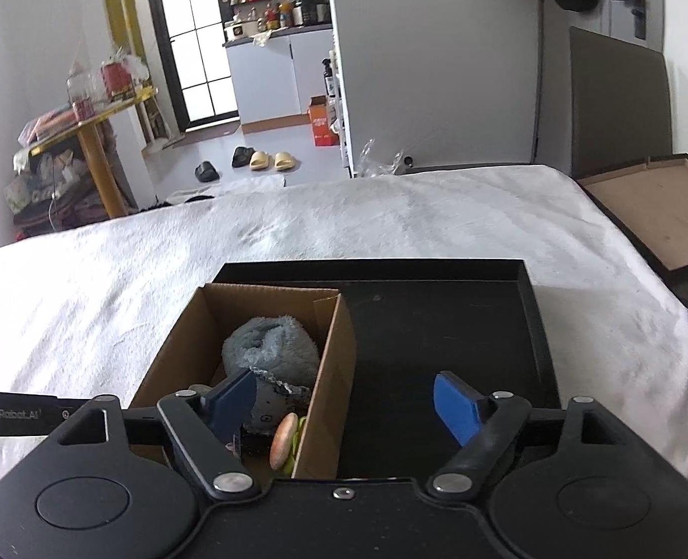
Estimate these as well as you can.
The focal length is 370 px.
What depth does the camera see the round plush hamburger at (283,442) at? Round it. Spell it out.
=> twenty-four centimetres
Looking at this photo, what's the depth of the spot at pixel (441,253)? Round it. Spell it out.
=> fifty-one centimetres
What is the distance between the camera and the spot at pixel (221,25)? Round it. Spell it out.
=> two hundred thirty-eight centimetres
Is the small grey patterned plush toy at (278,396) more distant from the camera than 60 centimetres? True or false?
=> false
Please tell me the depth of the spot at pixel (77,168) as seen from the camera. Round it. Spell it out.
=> one hundred twenty-four centimetres
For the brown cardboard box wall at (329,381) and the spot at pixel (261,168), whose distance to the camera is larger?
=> the spot at pixel (261,168)
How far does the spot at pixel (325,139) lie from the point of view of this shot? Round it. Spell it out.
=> two hundred seven centimetres
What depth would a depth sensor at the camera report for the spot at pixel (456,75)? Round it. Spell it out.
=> one hundred thirty-five centimetres
